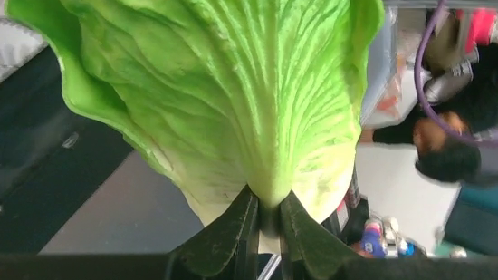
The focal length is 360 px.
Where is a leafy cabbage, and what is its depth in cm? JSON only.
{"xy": [215, 43], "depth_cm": 12.3}
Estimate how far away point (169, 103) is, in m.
0.137
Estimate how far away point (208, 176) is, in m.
0.149
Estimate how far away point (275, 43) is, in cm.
12.4
